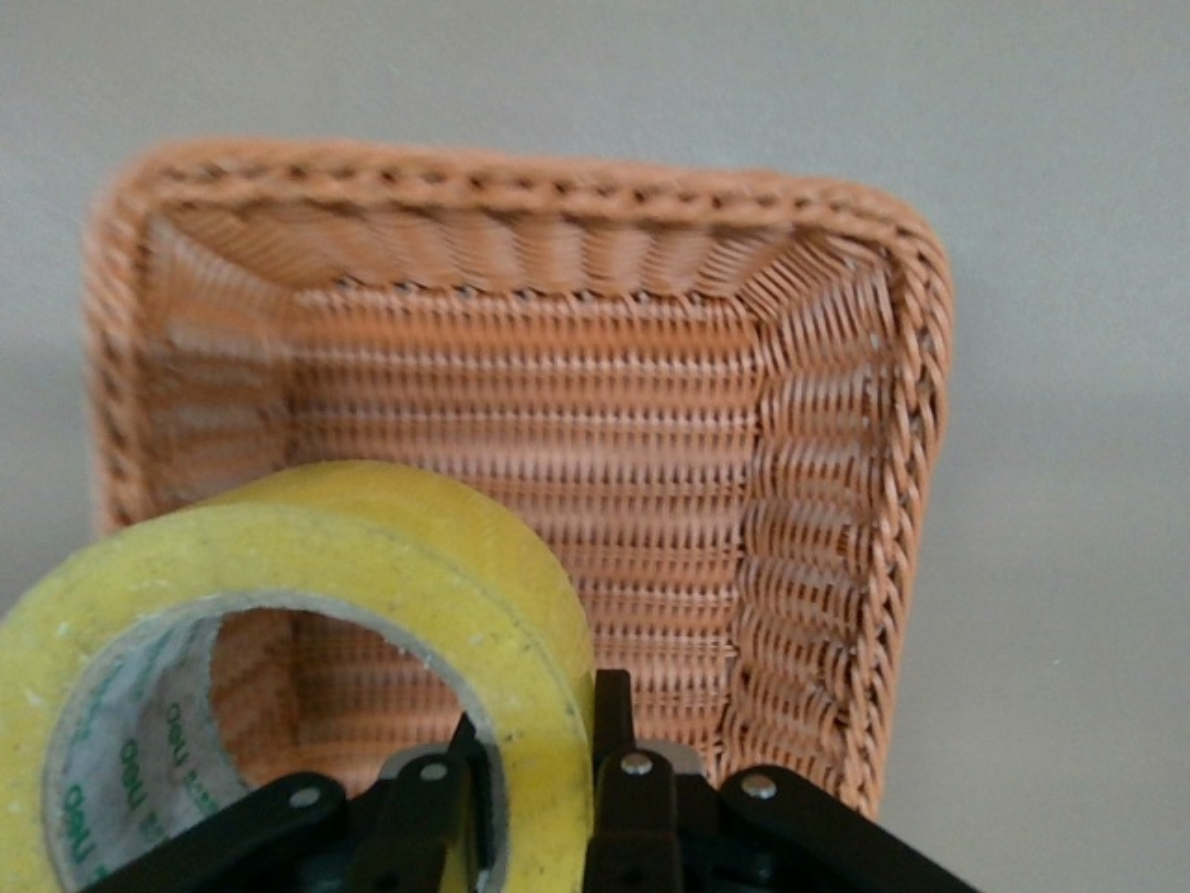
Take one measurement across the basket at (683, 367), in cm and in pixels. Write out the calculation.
Real size ≈ 24.2 cm
Edge pixels: (91, 371), (923, 509)
Size in the image = √((923 - 91)² + (509 - 371)²) = 843 px
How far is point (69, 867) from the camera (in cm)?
11.7
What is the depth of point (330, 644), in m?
0.27
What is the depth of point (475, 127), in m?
0.25
